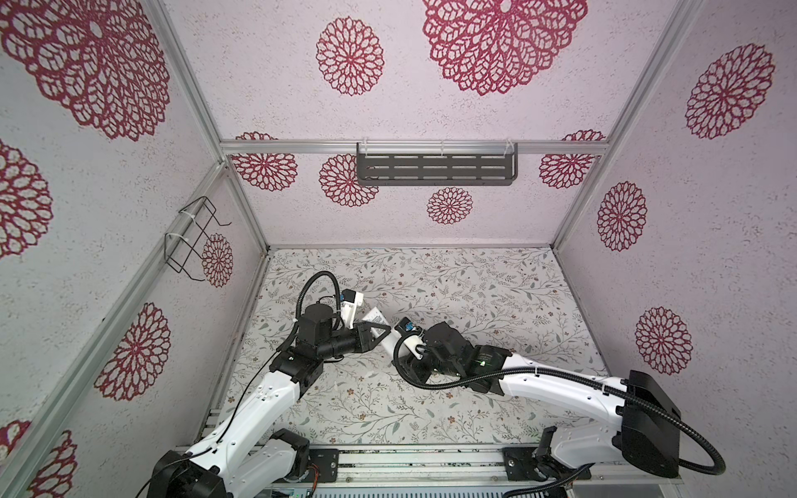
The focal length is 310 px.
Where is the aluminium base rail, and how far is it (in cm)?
(476, 468), 76.0 cm
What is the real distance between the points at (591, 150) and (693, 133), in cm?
27.2
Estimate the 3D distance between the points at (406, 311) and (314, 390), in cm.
37.8
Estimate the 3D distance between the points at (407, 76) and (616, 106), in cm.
59.7
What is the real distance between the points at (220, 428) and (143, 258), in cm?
45.8
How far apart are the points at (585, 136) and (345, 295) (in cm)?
86.9
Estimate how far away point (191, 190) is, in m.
0.853
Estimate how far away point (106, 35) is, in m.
0.595
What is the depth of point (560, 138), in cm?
95.1
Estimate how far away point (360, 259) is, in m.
1.202
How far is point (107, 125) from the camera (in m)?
0.596
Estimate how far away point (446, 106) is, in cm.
87.4
